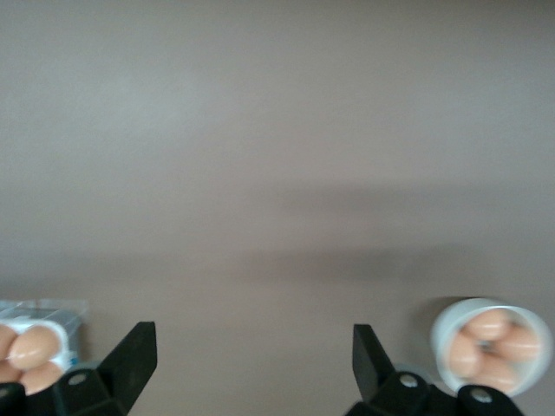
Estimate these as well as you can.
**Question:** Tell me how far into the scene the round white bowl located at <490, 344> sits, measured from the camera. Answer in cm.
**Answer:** About 39.8 cm.

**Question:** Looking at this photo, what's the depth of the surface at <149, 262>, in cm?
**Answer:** About 39.9 cm.

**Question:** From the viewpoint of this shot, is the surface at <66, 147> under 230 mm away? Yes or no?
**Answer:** No.

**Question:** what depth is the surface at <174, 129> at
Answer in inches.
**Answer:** About 14.6 in.

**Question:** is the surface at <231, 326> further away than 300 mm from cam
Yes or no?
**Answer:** Yes.

